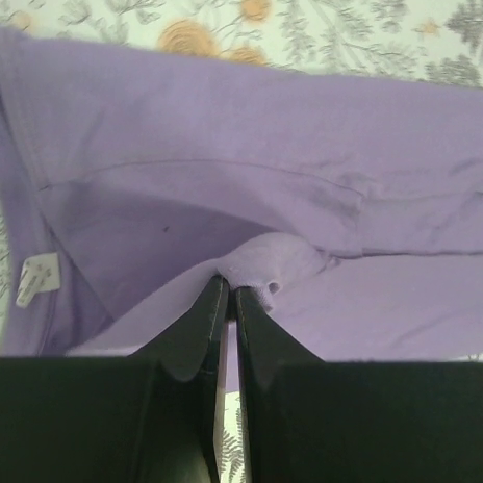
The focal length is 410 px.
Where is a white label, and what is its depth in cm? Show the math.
Location: (41, 277)
Endpoints: (20, 280), (59, 280)
Span in the image = 59 - 20 = 39 px
True span ≈ 2.4 cm
Distance = focal length × true span / span in the image = 410 × 2.4 / 39 = 25.2 cm
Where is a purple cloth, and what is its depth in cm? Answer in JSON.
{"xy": [141, 164], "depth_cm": 26.6}
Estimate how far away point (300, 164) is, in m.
0.304
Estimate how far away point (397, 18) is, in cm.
30.2
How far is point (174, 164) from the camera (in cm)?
27.3
